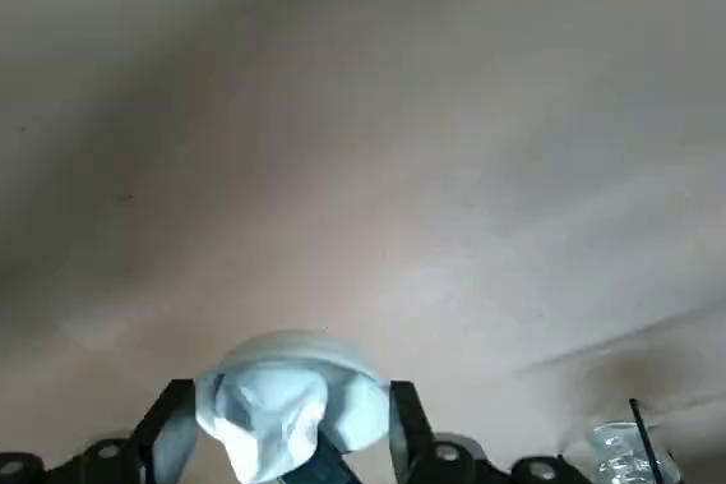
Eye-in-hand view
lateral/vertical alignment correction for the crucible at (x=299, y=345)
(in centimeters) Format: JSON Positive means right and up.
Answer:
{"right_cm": 0.2, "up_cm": 1.8}
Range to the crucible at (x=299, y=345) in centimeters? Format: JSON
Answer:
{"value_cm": 15.7}
